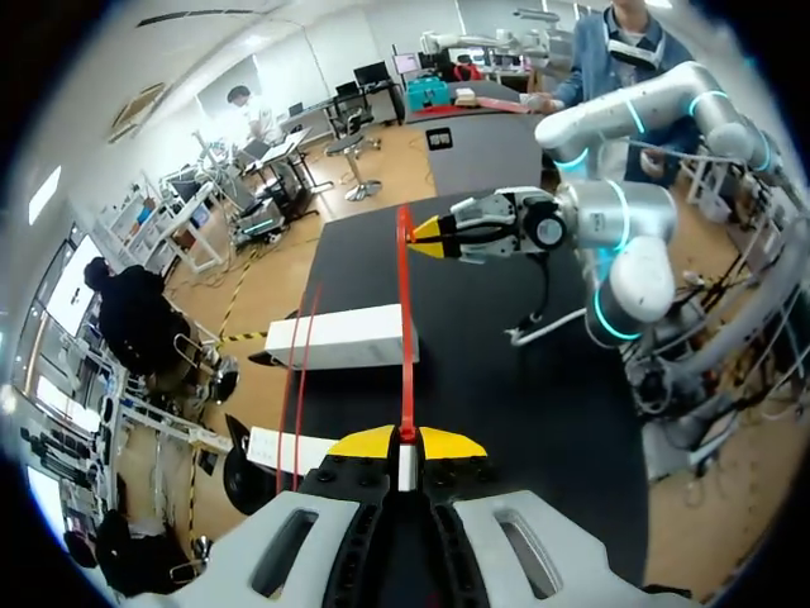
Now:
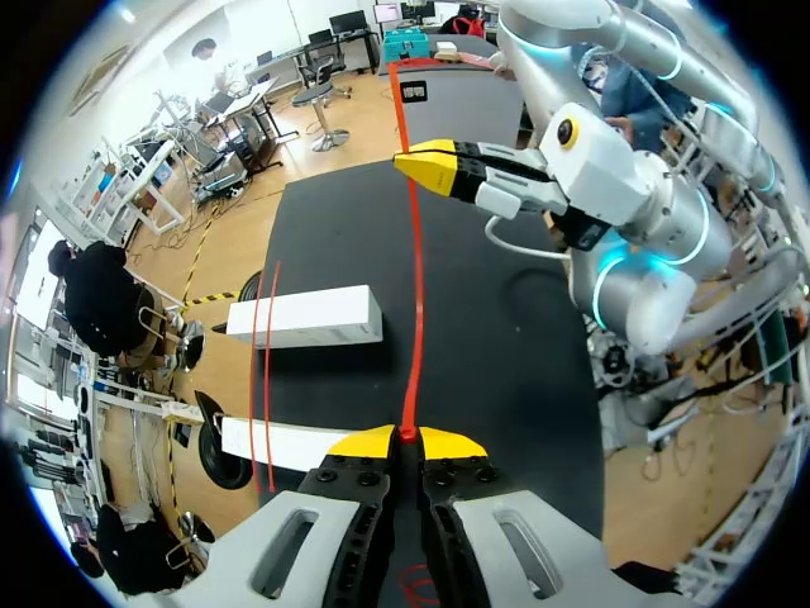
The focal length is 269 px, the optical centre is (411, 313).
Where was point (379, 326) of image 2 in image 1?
[415, 345]
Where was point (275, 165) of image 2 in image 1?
[311, 213]
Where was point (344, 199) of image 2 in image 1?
[381, 235]
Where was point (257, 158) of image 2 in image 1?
[294, 206]
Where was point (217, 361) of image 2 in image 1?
[250, 397]
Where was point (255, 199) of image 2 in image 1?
[292, 245]
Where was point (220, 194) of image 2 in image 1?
[259, 239]
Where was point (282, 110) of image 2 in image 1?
[316, 161]
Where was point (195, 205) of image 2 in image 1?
[234, 248]
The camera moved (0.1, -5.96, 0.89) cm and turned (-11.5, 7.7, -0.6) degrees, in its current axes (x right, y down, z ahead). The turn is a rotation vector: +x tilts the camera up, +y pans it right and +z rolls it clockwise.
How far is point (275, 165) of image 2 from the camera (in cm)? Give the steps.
In image 1: (311, 213)
Lens distortion: too large to triangulate
Estimated depth: about 203.8 cm
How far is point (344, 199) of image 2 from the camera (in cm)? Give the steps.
In image 1: (381, 235)
Lens distortion: too large to triangulate
Estimated depth: about 64.0 cm
